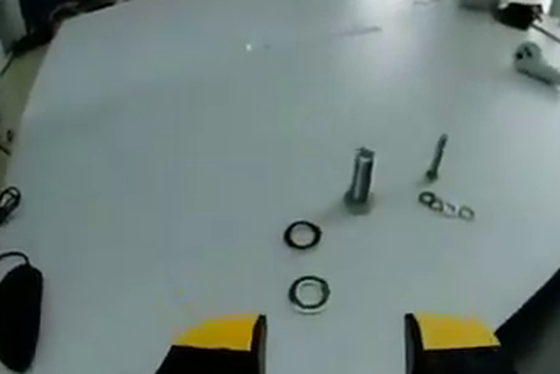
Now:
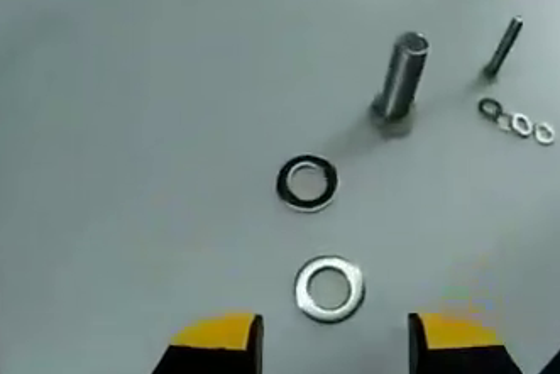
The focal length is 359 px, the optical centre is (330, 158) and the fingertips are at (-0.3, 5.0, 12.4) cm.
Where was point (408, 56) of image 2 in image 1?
[362, 162]
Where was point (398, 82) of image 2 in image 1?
[359, 178]
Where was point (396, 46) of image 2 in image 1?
[357, 155]
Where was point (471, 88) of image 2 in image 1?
[418, 184]
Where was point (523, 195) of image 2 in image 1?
[446, 252]
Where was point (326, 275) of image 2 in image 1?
[310, 287]
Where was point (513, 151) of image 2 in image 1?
[443, 226]
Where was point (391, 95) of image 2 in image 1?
[356, 186]
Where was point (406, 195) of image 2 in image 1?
[364, 246]
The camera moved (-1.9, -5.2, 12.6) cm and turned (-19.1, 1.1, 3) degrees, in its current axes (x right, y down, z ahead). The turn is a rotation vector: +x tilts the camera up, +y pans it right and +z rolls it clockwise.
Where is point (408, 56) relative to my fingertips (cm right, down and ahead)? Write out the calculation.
In image 1: (362, 162)
Lens distortion: small
Without the rotation = (362, 162) rotated by (19.1, -1.1, -3) degrees = (353, 37)
Shift in x = 353 - 408 = -55 px
Pixels from centre = 353 - 330 = 23 px
Depth = (focal length × move right - pixels from centre × move ahead) / shift = (359 × (-1.9) - 23 × 12.6) / (-55) = (-682.1 - 289.8) / (-55) = -971.9 / (-55) = 17.7 cm
Right of the camera ≈ 4.0 cm
Down from the camera ≈ -5.2 cm
Offset = (right, down, depth) - fingertips = (4.0, -5.2, 17.7) - (-0.3, 5.0, 12.4) = (4.3, -10.2, 5.3) cm
Between the fingers? no
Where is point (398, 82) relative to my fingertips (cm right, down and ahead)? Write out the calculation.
In image 1: (359, 178)
Lens distortion: small
Without the rotation = (359, 178) rotated by (19.1, -1.1, -3) degrees = (351, 54)
Shift in x = 351 - 398 = -47 px
Pixels from centre = 351 - 330 = 21 px
Depth = (focal length × move right - pixels from centre × move ahead) / shift = (359 × (-1.9) - 21 × 12.6) / (-47) = (-682.1 - 264.6) / (-47) = -946.7 / (-47) = 20.1 cm
Right of the camera ≈ 3.9 cm
Down from the camera ≈ -4.4 cm
Offset = (right, down, depth) - fingertips = (3.9, -4.4, 20.1) - (-0.3, 5.0, 12.4) = (4.2, -9.4, 7.7) cm
Between the fingers? no
